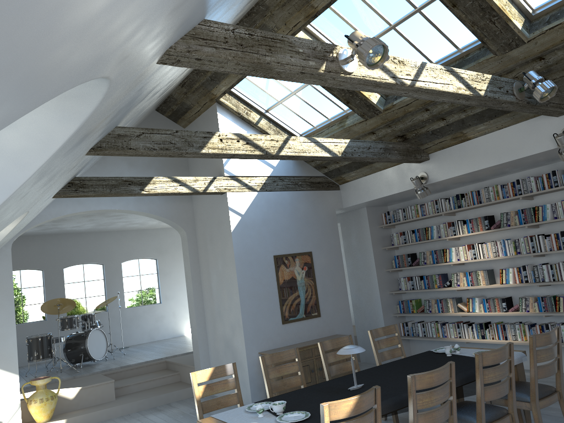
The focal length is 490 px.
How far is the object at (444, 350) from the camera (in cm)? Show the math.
Endpoints: (432, 350), (456, 351)
True size ≈ 25.1 cm
Size in the image = √((456 − 432)² + (351 − 350)²) = 24 px
Depth = focal length × true size / size in the image = 490 × 25.1 / 24 = 512.5 cm
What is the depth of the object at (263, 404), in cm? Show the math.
Endpoints: (245, 408), (270, 405)
True size ≈ 20.7 cm
Size in the image = √((270 − 245)² + (408 − 405)²) = 25 px
Depth = focal length × true size / size in the image = 490 × 20.7 / 25 = 405.7 cm
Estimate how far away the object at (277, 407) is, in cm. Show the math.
Endpoints: (270, 407), (285, 407)
True size ≈ 11.7 cm
Size in the image = 285 − 270 = 15 px
Depth = focal length × true size / size in the image = 490 × 11.7 / 15 = 382.2 cm
